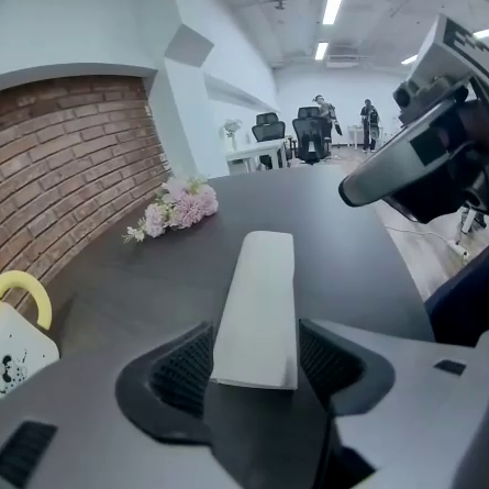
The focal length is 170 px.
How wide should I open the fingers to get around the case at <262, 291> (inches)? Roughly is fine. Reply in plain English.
The estimated width of the case at <262, 291> is 2 inches.
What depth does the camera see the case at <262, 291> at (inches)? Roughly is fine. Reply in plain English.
The distance between the lens and the case at <262, 291> is 5 inches.
